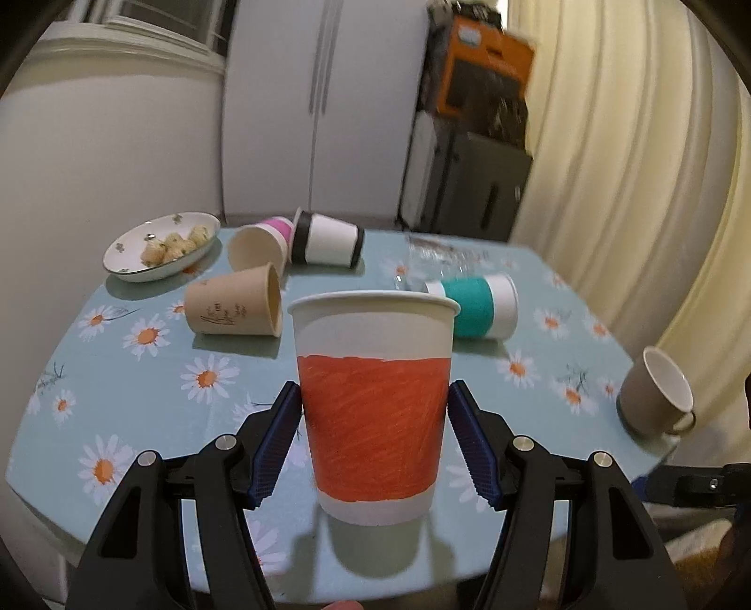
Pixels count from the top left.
Does the width of the orange cup exceed 3 inches? Answer yes or no.
no
